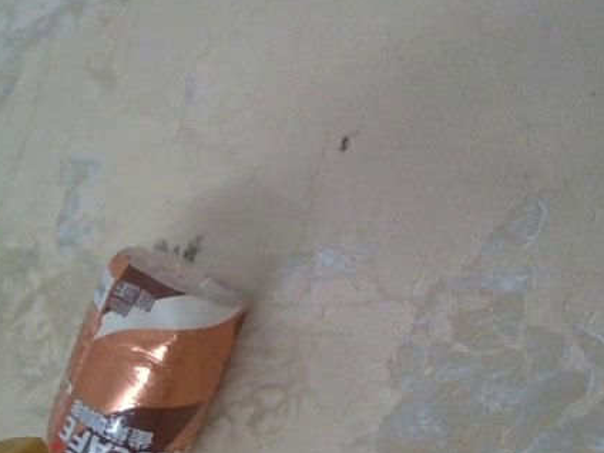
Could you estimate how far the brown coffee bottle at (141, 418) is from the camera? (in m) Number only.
0.201
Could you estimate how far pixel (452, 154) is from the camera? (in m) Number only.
0.238
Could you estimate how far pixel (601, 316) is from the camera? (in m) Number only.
0.194
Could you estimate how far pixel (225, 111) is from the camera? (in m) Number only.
0.298
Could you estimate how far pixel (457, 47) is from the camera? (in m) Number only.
0.253
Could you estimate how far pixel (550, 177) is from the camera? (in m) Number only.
0.218
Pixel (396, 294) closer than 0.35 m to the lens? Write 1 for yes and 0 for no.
1
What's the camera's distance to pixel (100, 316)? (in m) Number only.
0.209
